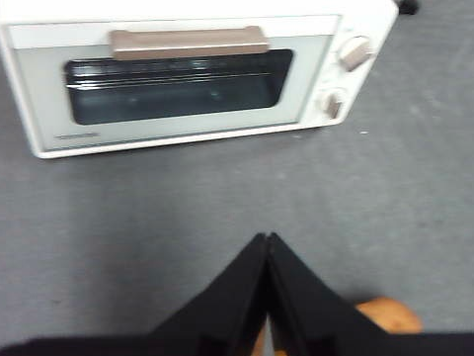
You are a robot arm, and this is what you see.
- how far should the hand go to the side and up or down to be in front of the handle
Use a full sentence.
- The sideways and vertical offset from the gripper's axis to the handle is 0.081 meters left and 0.029 meters up.
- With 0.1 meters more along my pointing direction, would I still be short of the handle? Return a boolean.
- True
